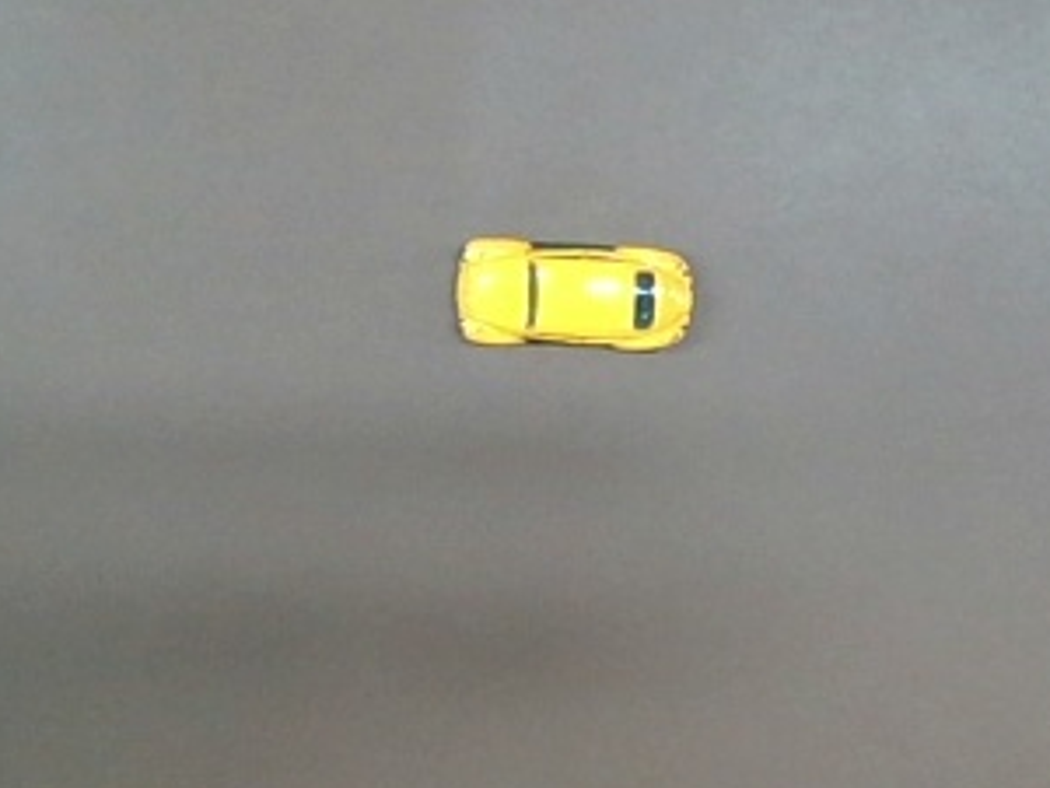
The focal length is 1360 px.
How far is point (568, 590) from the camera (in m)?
0.64
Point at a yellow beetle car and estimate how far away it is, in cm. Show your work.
Pixel: (519, 288)
Opposite edges: (456, 291), (690, 297)
Size in the image = sqrt((690 - 456)^2 + (297 - 291)^2) = 234 px
True size ≈ 10.2 cm
Distance from the camera = focal length * true size / size in the image = 1360 * 10.2 / 234 = 59.3 cm
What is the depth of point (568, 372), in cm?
62.9
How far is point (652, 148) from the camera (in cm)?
61.4
